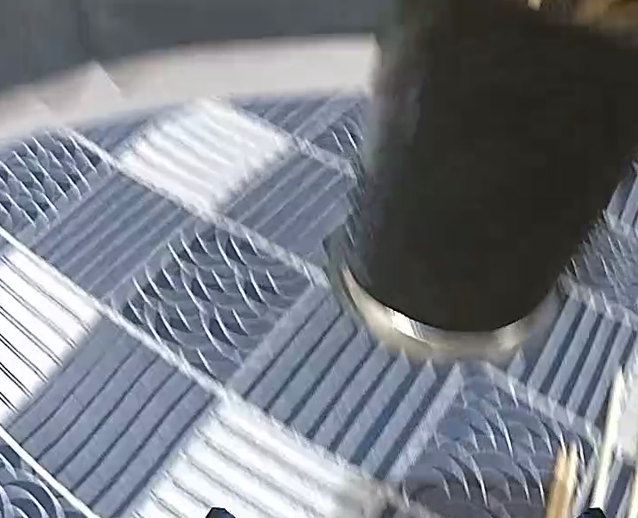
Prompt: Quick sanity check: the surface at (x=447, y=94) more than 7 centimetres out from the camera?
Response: Yes

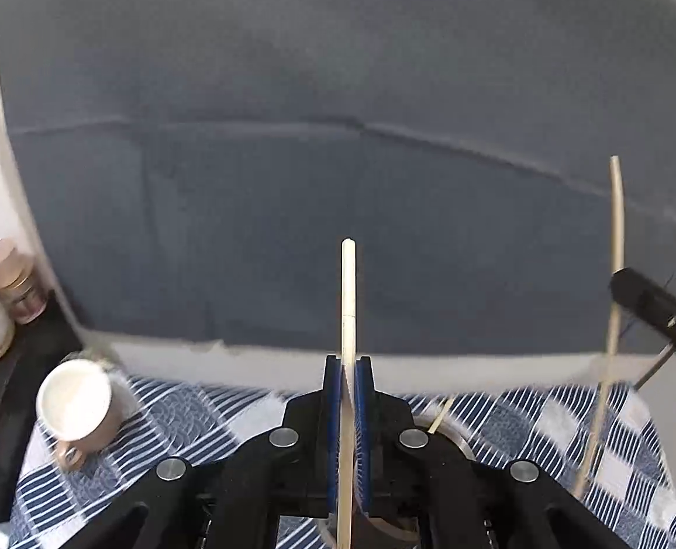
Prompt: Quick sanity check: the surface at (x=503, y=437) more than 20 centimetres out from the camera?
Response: Yes

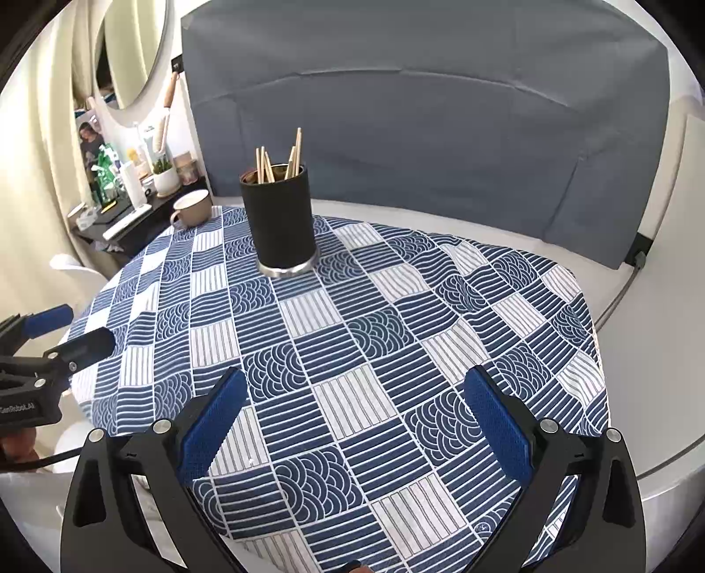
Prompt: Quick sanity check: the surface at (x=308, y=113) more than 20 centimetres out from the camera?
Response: Yes

